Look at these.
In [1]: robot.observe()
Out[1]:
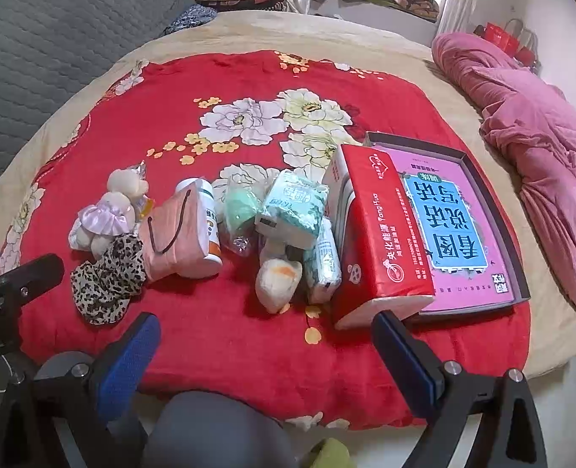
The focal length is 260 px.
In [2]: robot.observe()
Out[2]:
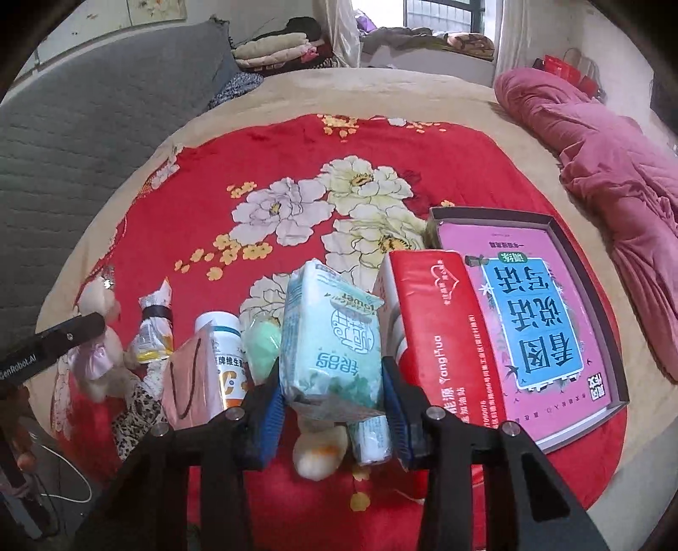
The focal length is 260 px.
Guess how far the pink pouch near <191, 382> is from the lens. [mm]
182mm

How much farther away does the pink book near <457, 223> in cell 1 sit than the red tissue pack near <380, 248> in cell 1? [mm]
135mm

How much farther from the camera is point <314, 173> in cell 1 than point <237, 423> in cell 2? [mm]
288mm

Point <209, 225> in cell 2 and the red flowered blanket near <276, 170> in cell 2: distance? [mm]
167mm

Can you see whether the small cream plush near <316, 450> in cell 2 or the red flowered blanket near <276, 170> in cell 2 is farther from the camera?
the red flowered blanket

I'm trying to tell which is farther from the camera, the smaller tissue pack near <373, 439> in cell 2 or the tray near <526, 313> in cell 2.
the tray

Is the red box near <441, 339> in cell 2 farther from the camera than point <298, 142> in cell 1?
nope

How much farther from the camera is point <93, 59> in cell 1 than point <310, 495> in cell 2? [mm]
406mm

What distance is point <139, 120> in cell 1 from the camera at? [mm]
427mm

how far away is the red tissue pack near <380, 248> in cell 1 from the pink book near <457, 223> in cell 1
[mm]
232mm

